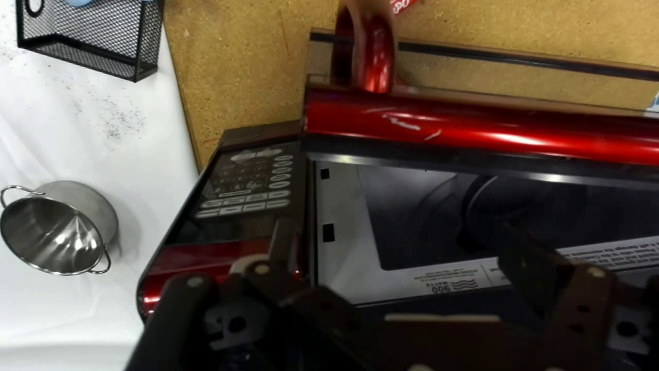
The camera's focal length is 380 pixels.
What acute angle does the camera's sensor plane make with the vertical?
63°

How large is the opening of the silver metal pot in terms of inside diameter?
10.7 cm

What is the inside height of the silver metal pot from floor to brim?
4.6 cm

